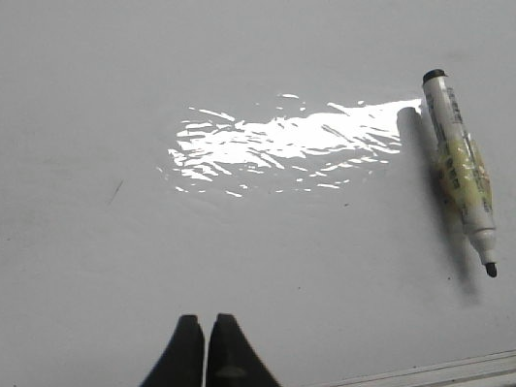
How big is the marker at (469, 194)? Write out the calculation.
True size ≈ 12.3 cm
Endpoints: (425, 75), (495, 263)
Apparent size = √((495 - 425)² + (263 - 75)²) = 201 px
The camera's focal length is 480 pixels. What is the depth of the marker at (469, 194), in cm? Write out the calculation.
Depth = focal length × true size / apparent size = 480 × 12.3 / 201 = 29.4 cm
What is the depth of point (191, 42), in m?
0.335
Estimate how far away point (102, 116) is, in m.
0.312
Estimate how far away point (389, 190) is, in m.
0.299
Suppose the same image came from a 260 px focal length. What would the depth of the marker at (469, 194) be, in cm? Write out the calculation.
Depth = focal length × true size / apparent size = 260 × 12.3 / 201 = 15.9 cm
